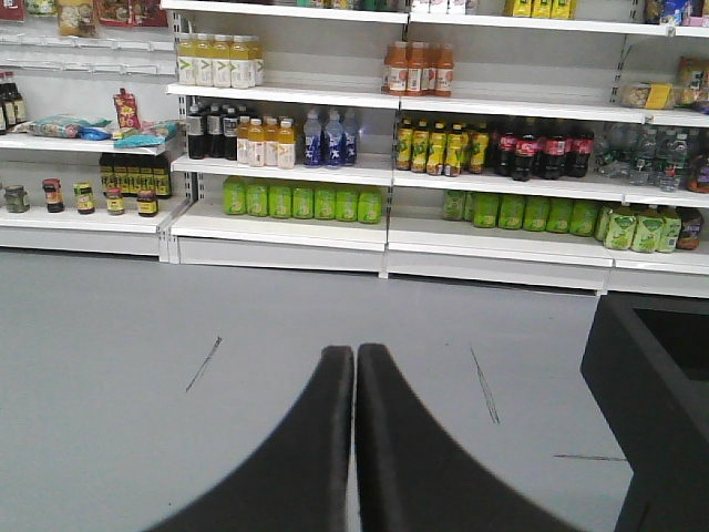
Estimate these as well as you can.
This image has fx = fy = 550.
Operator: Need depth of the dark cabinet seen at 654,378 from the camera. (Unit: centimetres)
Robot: The camera is 47.4 cm from the dark cabinet seen at 654,378.
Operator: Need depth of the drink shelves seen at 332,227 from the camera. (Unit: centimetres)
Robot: The camera is 231.0 cm from the drink shelves seen at 332,227.
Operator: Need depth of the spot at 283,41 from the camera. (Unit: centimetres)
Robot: The camera is 228.6 cm from the spot at 283,41.
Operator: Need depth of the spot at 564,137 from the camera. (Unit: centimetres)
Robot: The camera is 216.4 cm from the spot at 564,137.
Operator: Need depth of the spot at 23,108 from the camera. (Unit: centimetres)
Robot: The camera is 240.1 cm from the spot at 23,108.
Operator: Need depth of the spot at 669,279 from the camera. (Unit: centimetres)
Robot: The camera is 215.2 cm from the spot at 669,279.
